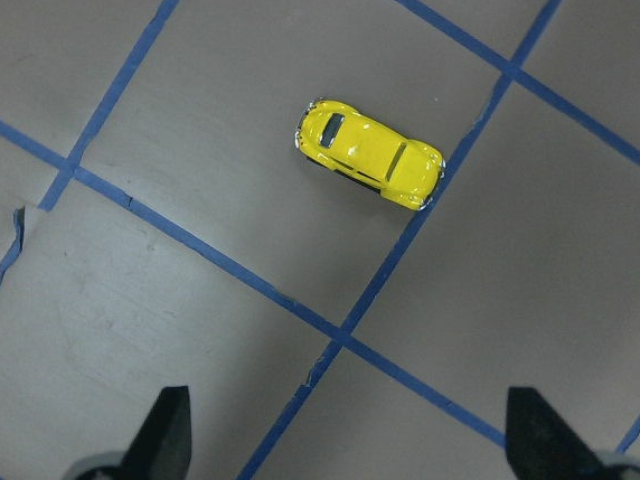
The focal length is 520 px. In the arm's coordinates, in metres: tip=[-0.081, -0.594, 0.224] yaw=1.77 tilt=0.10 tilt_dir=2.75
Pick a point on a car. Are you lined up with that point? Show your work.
Car: pixel (402, 167)
Where the gripper would land: (306, 279)
Gap right in the image ≈ 0.068 m
Gap up in the image ≈ 0.082 m
Image right, in the arm's axes = (cos(yaw), sin(yaw)) = (cos(1.77), sin(1.77)) = (-0.198, 0.980)
Image up, in the arm's axes = (-sin(yaw), cos(yaw)) = (-0.980, -0.198)
Move = gap right × image right + gap up × image up = 0.068 × (-0.198, 0.980) + 0.082 × (-0.980, -0.198) = (-0.094, 0.050) m
Goal = tip + move = (-0.081, -0.594) + (-0.094, 0.050) = (-0.175, -0.544) m
Length of the move = √((-0.094)² + 0.050²) = 0.106 m
Lined up (within 0.02 m)? 0.106 ≥ 0.02, so no
